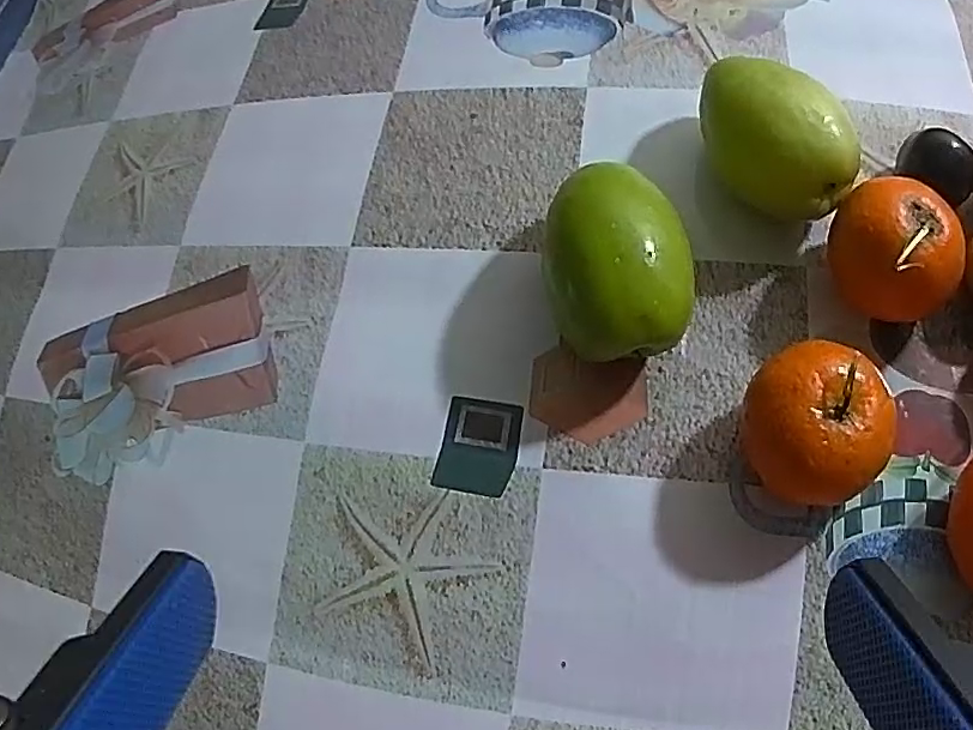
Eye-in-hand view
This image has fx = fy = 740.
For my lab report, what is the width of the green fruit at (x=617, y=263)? 3.6 cm
